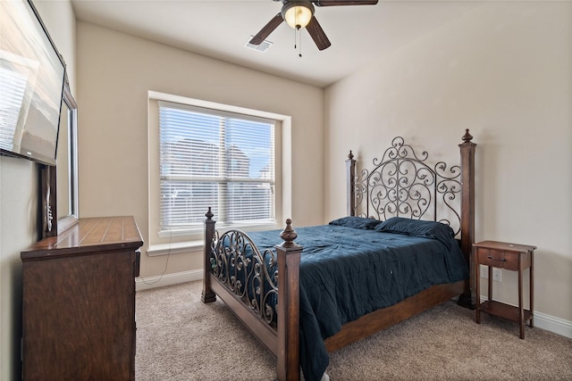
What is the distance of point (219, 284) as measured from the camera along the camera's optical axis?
2.49 meters

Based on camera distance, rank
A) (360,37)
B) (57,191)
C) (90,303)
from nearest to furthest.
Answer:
(90,303) → (57,191) → (360,37)

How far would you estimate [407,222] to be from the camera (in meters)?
2.84

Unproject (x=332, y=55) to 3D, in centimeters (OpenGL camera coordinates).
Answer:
(59, 174, -351)

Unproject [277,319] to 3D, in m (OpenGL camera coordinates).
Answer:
(-0.05, -0.76, -1.59)

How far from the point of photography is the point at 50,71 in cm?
132

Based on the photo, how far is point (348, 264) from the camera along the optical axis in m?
1.81

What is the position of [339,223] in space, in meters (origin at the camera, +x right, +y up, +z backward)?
(0.69, -0.43, -3.54)

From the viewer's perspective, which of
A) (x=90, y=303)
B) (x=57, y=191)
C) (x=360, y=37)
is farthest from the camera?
(x=360, y=37)

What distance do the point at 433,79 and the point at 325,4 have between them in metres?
1.71

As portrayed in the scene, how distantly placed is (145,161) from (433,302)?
327 cm

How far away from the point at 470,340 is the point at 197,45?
3947 millimetres

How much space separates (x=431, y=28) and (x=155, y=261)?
4090 mm

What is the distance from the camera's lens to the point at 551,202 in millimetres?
2178

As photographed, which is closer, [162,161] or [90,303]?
[90,303]

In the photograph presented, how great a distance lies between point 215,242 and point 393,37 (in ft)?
9.89

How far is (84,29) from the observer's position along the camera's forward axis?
280 cm

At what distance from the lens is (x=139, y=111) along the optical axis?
310cm

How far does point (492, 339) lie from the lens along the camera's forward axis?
6.63 ft

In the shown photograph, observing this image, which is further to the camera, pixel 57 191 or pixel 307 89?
pixel 307 89

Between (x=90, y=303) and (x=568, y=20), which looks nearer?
(x=90, y=303)

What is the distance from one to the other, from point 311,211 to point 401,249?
7.80 feet

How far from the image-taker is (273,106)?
13.4 ft
